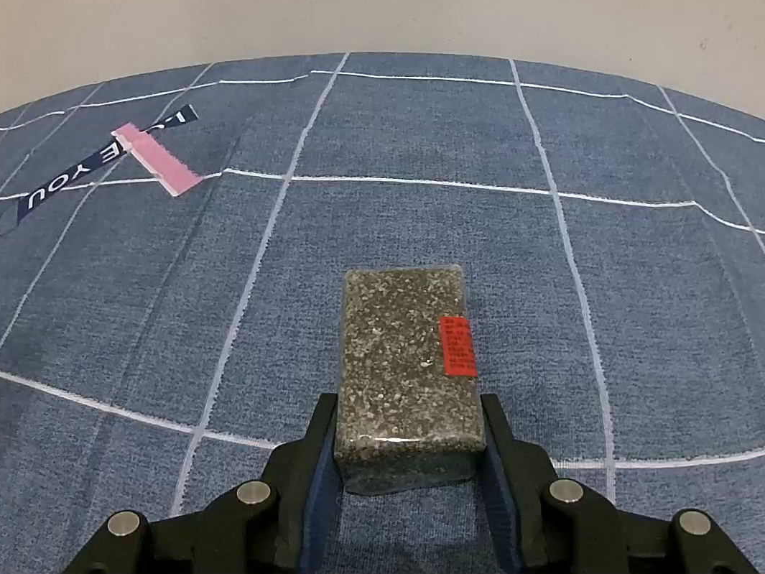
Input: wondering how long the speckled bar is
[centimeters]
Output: 6.2 centimetres
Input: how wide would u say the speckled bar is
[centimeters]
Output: 3.3 centimetres
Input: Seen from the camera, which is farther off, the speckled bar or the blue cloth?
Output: the blue cloth
